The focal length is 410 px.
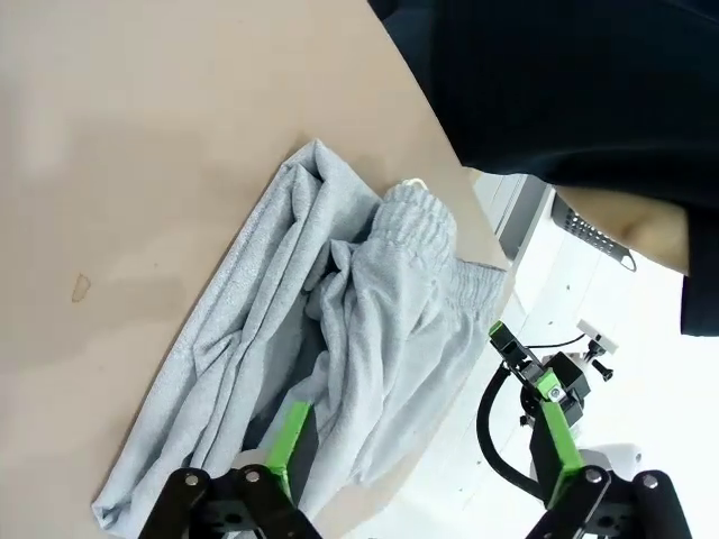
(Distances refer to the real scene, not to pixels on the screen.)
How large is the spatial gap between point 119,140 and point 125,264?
0.164ft

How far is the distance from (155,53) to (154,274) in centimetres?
9.1

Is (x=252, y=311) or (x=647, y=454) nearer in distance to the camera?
(x=252, y=311)

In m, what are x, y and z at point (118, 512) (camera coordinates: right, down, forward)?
(-0.143, 0.142, 0.182)

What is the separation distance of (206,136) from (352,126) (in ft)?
0.311

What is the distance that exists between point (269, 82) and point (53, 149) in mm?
97

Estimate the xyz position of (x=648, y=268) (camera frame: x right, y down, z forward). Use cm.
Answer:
(122.8, -2.5, 141.6)

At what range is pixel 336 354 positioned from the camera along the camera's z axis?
8.27 inches

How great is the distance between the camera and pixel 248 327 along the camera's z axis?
0.200 meters

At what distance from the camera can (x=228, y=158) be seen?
166 millimetres

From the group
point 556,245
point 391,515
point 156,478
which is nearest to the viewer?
point 156,478

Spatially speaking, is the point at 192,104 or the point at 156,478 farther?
the point at 156,478

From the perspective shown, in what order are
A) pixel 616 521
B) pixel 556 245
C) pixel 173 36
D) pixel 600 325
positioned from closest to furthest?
pixel 616 521
pixel 173 36
pixel 556 245
pixel 600 325

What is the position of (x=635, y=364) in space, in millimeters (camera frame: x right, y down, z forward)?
(1156, 375, 1397)

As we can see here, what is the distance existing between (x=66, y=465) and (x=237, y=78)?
0.654ft

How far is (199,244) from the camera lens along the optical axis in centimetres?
17.3

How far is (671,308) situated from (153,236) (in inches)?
73.04

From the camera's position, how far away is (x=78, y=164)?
0.372 ft

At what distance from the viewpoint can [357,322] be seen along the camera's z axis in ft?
0.696

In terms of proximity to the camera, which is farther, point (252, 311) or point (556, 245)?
point (556, 245)

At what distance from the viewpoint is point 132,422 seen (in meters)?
0.177

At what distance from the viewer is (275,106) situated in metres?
0.173

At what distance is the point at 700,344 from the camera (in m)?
1.271
